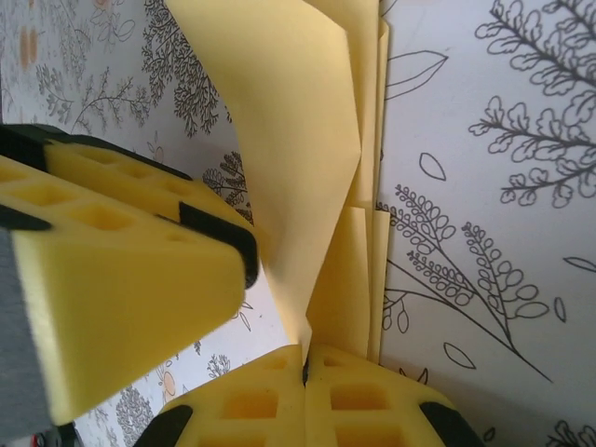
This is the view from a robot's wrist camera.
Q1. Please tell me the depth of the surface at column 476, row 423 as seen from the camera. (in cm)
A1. That's 6.8 cm.

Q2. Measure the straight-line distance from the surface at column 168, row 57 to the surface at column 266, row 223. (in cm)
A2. I'd say 8.8 cm.

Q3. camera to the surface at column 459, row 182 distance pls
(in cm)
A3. 6.8 cm or so.

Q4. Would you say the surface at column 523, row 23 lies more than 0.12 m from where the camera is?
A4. no

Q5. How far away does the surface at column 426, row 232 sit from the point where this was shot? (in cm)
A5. Approximately 7.3 cm.

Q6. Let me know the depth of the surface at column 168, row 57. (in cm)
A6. I'd say 14.3 cm.

